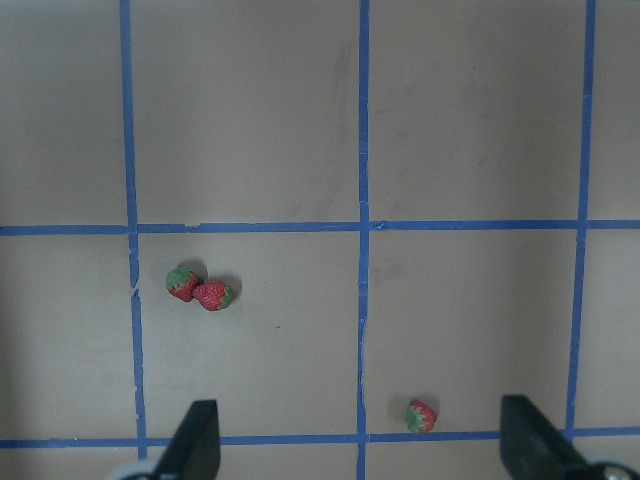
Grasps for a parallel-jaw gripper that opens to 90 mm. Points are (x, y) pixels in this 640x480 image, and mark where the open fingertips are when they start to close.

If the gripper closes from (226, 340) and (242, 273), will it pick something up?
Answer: No

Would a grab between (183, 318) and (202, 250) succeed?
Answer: Yes

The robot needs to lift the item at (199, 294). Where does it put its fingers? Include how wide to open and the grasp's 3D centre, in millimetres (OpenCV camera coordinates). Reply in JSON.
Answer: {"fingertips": [[163, 271], [239, 302]], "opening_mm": 84, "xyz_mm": [-125, 48, 487]}

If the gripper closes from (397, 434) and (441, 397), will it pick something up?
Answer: Yes

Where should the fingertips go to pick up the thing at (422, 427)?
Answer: [[395, 423], [440, 402]]

